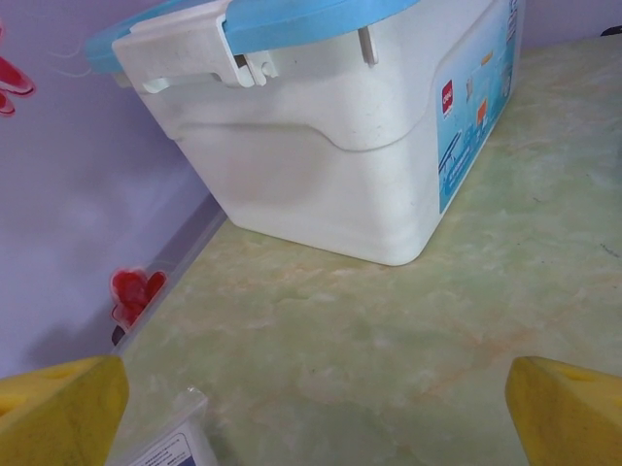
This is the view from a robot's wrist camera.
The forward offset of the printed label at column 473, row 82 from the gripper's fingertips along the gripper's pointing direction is 8.3 inches.
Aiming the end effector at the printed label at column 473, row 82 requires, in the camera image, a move up.
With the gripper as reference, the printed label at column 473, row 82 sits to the right.
